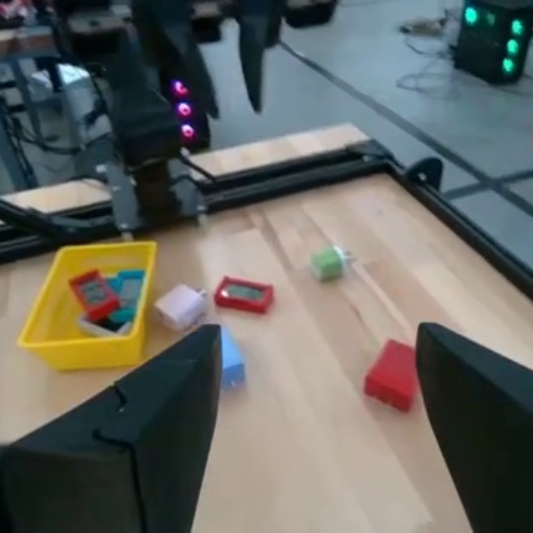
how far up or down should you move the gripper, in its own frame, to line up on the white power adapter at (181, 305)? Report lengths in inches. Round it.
7 in down

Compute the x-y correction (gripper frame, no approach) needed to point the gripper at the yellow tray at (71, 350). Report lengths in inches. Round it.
8 in left and 7 in down

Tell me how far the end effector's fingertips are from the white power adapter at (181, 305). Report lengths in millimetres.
435 mm

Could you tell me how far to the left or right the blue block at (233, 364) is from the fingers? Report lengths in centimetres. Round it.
6 cm left

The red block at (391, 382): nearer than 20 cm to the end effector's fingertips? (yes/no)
no

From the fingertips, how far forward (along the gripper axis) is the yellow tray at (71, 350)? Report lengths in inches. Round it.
12 in

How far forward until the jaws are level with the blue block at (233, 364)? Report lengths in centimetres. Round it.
30 cm

